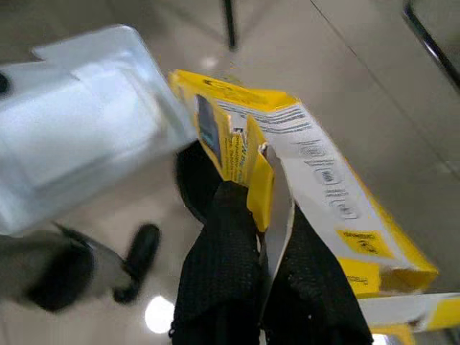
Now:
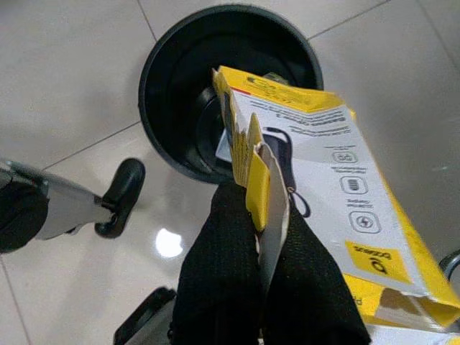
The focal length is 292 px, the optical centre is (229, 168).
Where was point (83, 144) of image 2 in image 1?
[102, 213]
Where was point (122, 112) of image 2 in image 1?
[140, 183]
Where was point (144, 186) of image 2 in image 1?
[159, 250]
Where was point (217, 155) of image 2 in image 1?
hidden
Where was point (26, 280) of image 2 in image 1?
out of view
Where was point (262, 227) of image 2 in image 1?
on the gripper
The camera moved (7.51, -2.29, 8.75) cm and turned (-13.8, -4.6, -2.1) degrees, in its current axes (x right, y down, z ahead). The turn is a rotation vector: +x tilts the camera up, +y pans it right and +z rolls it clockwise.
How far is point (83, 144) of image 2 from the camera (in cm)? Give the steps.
Match in image 1: (102, 213)
Lens distortion: small
Corrected for the turn = (102, 213) rotated by (13.8, 4.6, 2.1) degrees = (129, 138)
Shift in x = 129 − 83 = 46 px
Pixels from centre = 129 − 229 = -100 px
Depth = (focal length × move right − pixels from centre × move ahead) ÷ shift = (292 × 7.51 − (-100) × 8.75) ÷ 46 = (2192.92 − (-875)) ÷ 46 = 3067.92 ÷ 46 = 66.7 cm
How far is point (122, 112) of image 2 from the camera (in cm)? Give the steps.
Match in image 1: (140, 183)
Lens distortion: small
Corrected for the turn = (140, 183) rotated by (13.8, 4.6, 2.1) degrees = (165, 110)
Shift in x = 165 − 122 = 43 px
Pixels from centre = 165 − 229 = -64 px
Depth = (focal length × move right − pixels from centre × move ahead) ÷ shift = (292 × 7.51 − (-64) × 8.75) ÷ 43 = (2192.92 − (-560)) ÷ 43 = 2752.92 ÷ 43 = 64.0 cm
